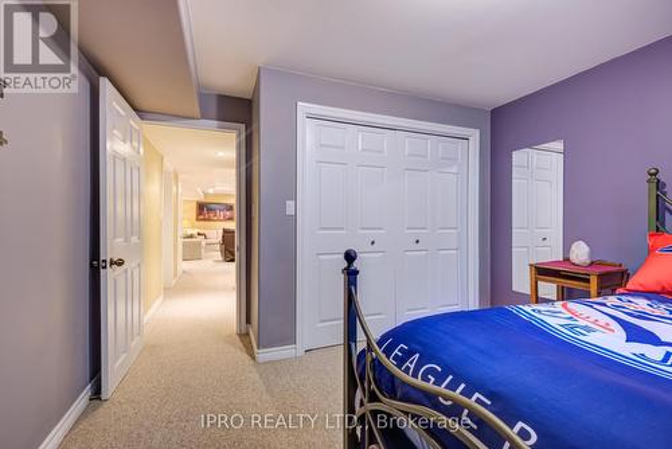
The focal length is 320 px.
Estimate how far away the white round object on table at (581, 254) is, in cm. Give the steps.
Edges: (580, 239), (580, 266)
Physical span ≈ 20.1 cm
Span in pixels = 266 - 239 = 27 px
Distance = focal length · physical span / span in pixels = 320 · 20.1 / 27 = 238.2 cm
